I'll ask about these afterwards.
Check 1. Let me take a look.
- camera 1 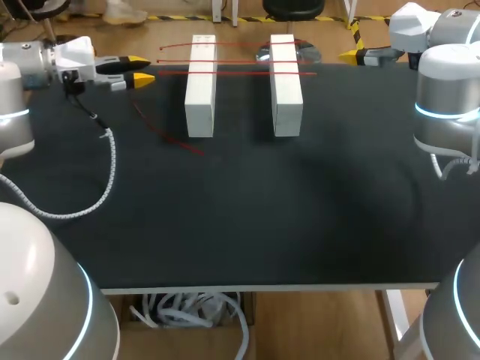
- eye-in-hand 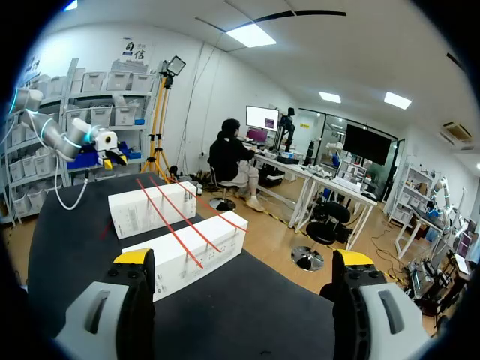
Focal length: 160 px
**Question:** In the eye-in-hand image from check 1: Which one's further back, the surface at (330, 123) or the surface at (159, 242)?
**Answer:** the surface at (330, 123)

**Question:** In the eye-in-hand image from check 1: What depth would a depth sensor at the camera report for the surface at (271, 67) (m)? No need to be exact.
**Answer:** 2.9 metres

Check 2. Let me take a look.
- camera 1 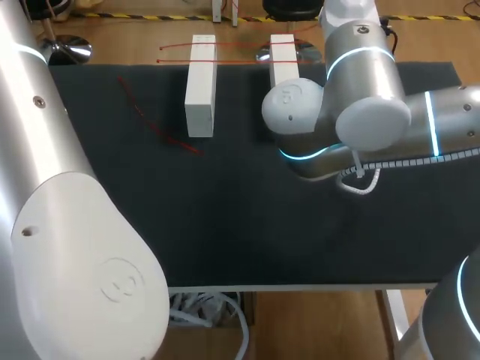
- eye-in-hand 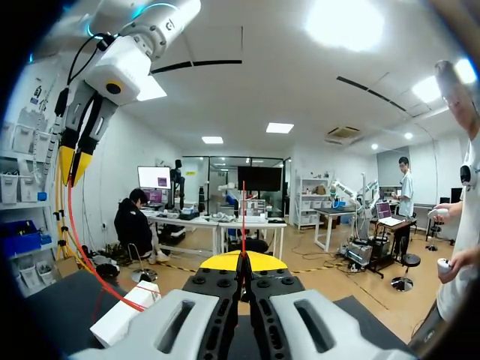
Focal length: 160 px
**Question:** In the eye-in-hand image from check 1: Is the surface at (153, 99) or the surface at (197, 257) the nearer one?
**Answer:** the surface at (197, 257)

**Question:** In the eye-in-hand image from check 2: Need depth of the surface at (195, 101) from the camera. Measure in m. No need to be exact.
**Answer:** 2.4 metres

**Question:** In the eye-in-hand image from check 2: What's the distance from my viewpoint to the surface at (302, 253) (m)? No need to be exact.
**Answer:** 2.6 metres

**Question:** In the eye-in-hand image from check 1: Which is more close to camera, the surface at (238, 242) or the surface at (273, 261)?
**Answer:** the surface at (238, 242)

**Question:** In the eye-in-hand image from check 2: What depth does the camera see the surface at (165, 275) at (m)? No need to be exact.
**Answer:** 1.6 metres

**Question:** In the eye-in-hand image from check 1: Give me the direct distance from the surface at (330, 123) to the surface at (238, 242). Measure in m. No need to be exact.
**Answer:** 5.9 metres

